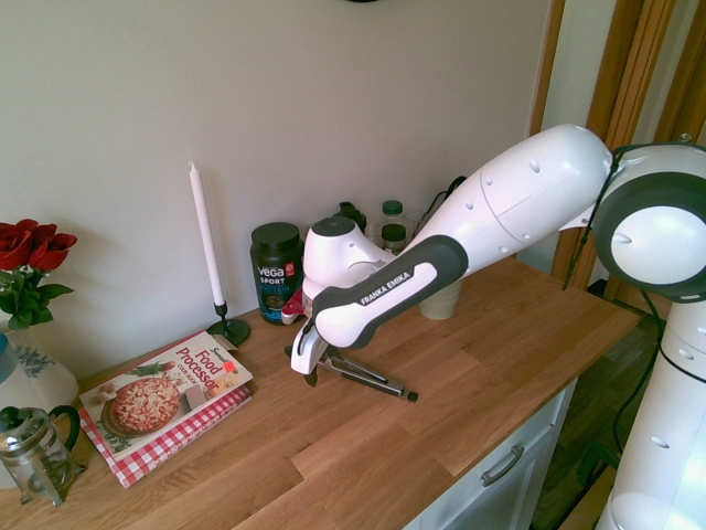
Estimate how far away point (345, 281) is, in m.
0.64
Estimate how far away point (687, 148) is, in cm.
42.0
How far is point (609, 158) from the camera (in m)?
0.44
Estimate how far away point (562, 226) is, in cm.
48.2
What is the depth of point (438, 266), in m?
0.51
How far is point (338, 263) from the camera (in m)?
0.69
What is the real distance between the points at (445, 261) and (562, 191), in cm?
14.1
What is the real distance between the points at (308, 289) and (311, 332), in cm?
7.3
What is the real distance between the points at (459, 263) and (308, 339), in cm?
32.5
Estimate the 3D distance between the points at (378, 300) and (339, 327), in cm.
7.5
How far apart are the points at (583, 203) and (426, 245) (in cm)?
16.7
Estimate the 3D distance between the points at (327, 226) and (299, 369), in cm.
25.4
